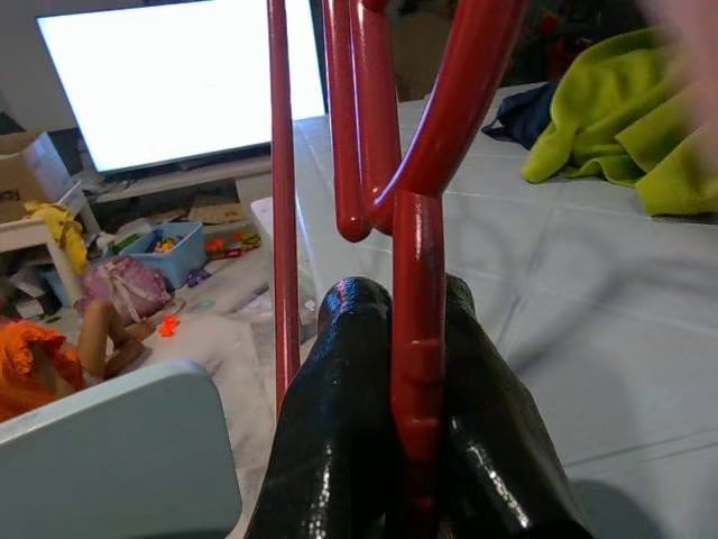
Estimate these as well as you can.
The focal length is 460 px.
* **further back: point <383, 130> or point <597, 481>:** point <597, 481>
* **point <211, 445> vs point <163, 337> nearer:** point <211, 445>
* **front-most of point <562, 363>, point <316, 265>:** point <562, 363>
* **line length point <562, 363> to point <583, 193>:** 18.2 centimeters
* **point <583, 193> camera distance:** 31.3 centimeters
